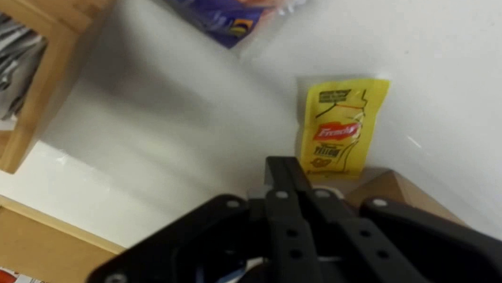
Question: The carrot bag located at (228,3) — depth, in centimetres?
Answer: 13 cm

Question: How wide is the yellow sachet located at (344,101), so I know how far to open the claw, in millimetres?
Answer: 40 mm

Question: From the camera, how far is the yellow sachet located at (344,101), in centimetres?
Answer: 19 cm

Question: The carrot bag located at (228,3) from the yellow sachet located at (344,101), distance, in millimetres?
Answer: 91 mm

